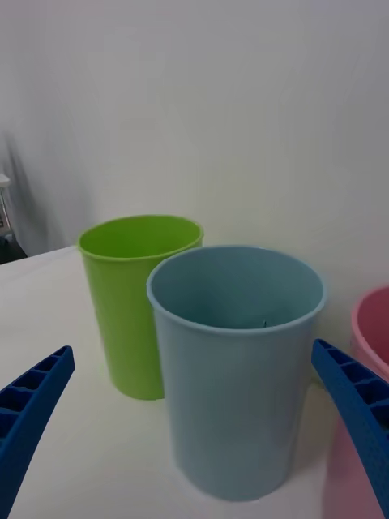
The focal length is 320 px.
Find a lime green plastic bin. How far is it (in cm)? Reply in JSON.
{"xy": [138, 300], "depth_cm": 37.0}
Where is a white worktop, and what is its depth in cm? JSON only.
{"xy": [81, 454], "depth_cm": 37.8}
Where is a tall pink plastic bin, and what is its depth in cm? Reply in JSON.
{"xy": [347, 470], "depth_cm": 25.0}
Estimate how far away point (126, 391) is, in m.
0.454
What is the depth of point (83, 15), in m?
0.708
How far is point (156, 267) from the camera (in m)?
0.328
